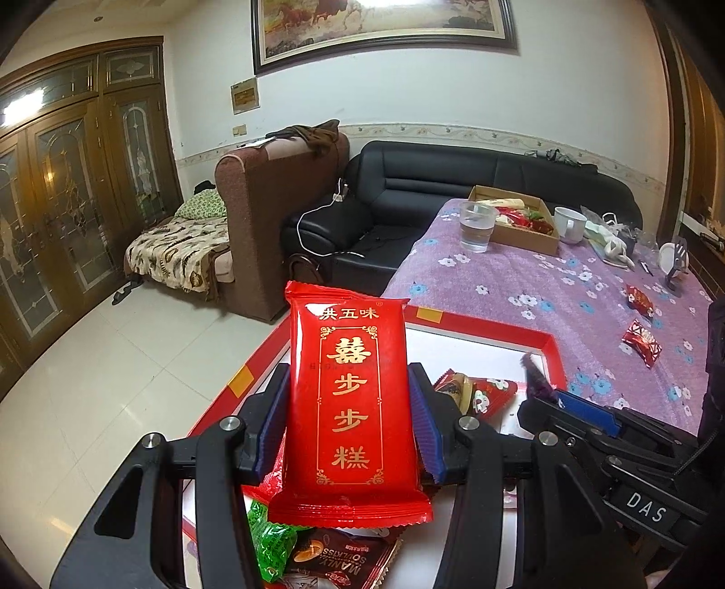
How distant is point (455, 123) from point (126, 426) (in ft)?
8.09

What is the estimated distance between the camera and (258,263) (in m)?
1.27

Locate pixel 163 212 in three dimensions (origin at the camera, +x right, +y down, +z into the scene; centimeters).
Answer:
(-199.6, -90.9, 244.6)

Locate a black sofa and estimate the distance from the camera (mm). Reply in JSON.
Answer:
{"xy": [408, 190], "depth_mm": 1473}

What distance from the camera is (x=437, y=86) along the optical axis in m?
1.30

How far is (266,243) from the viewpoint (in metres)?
1.27

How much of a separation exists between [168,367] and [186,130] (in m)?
2.46

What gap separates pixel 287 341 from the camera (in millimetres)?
266

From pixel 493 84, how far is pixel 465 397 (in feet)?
6.03

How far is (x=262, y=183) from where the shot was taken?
1.11 m

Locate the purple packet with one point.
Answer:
(535,376)

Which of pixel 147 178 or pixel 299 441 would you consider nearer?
pixel 299 441

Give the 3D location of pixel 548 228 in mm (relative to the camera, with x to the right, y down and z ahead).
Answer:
(423, -146, 469)

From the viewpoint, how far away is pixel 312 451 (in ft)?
0.30

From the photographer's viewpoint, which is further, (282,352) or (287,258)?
(287,258)

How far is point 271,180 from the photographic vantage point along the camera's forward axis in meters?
1.15

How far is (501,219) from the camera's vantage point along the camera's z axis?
0.53 metres

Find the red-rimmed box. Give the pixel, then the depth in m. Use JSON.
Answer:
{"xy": [550, 357], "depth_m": 0.213}

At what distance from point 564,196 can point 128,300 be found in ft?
10.40
